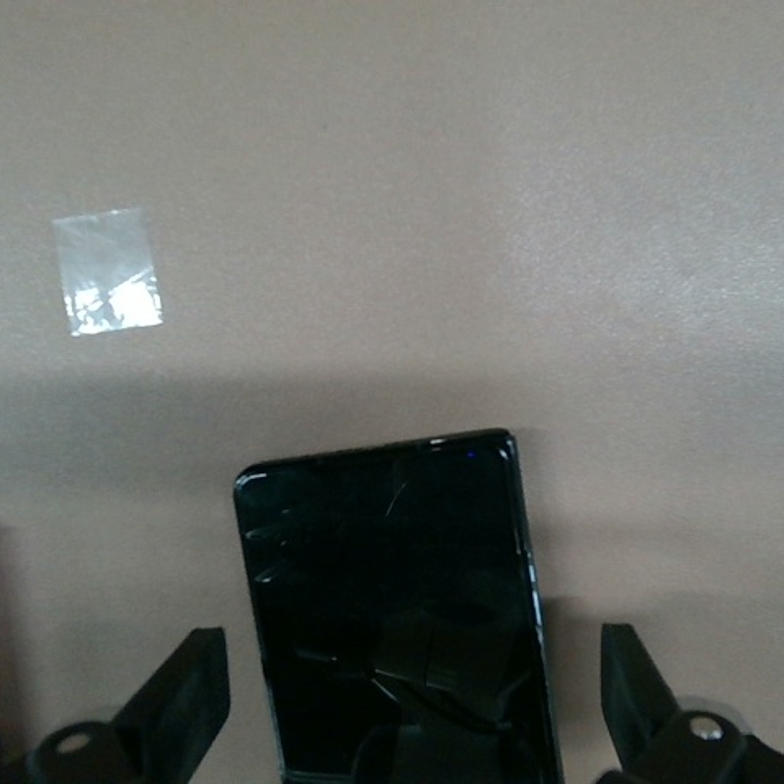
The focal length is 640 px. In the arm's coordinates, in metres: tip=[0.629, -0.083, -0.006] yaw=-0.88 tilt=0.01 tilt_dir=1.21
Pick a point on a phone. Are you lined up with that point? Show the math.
Phone: at (396, 606)
Going straight down, the gripper lands at: (417, 638)
Gap right in the picture ≈ -0.004 m
Gap up in the picture ≈ 0.015 m
Picture right, in the arm's axes = (cos(yaw), sin(yaw)) = (cos(-0.88), sin(-0.88)) = (0.637, -0.771)
Picture up, in the arm's axes = (-sin(yaw), cos(yaw)) = (0.771, 0.637)
Move = gap right × picture right + gap up × picture up = -0.004 × (0.637, -0.771) + 0.015 × (0.771, 0.637) = (0.009, 0.013) m
New position = tip + move = (0.629, -0.083) + (0.009, 0.013) = (0.638, -0.070) m
Distance to move = √(0.009² + 0.013²) = 0.016 m
Lined up (within 0.02 m)? 0.016 < 0.02, so yes
